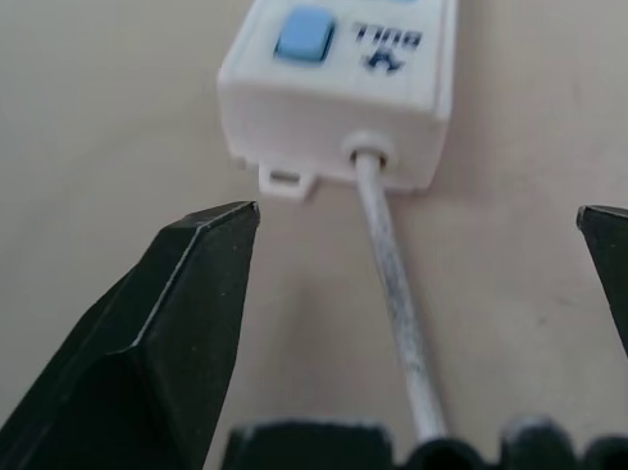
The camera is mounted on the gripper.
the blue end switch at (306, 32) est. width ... 1.3 cm
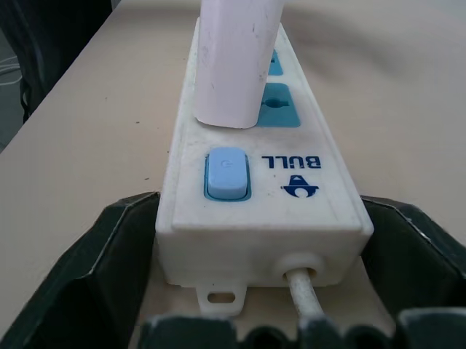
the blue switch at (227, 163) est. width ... 1.2 cm
